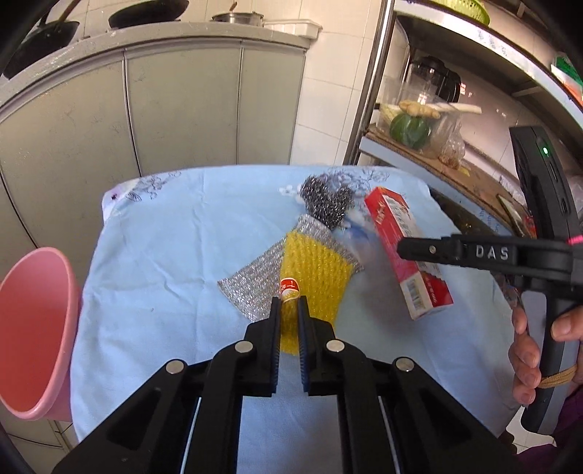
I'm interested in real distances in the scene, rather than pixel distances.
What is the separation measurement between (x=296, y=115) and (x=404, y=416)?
3.817 ft

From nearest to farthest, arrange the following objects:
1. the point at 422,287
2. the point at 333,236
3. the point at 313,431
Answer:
the point at 313,431 → the point at 422,287 → the point at 333,236

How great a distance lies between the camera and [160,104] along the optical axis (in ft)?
1.49

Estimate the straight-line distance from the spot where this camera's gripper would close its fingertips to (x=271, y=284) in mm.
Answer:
64

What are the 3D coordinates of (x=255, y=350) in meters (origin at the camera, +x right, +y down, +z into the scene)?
(-0.013, 0.039, 0.078)

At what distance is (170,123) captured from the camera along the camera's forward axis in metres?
0.52

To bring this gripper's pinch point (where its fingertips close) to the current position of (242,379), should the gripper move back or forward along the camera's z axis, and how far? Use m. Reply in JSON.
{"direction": "back", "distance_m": 0.063}

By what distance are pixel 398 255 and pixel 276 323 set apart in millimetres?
134

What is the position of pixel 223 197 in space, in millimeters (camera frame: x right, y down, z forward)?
(-85, -63, 272)

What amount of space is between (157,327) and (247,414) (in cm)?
9.9

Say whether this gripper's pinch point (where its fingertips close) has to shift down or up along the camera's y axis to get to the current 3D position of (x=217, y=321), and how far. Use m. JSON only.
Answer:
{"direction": "down", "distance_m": 0.025}

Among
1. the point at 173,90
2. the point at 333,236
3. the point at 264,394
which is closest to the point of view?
the point at 264,394

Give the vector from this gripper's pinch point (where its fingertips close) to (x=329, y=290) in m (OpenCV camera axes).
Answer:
(0.027, -0.006, 0.019)

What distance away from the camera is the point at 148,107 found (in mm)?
429

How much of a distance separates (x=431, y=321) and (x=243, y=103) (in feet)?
2.77

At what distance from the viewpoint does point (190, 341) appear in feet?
0.50

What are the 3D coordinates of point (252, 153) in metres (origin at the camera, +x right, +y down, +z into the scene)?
(-0.163, -0.405, 0.899)

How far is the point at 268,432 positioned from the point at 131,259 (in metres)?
0.20

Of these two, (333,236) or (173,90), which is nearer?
(333,236)

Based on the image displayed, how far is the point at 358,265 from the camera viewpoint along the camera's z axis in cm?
23.1

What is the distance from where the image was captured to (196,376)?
6.8 centimetres

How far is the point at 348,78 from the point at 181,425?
3.433 ft

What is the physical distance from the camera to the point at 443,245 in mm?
127

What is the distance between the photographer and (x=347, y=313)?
0.19m

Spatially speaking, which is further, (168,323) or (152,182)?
(152,182)

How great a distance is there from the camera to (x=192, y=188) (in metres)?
0.27

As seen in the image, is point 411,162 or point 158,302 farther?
point 411,162
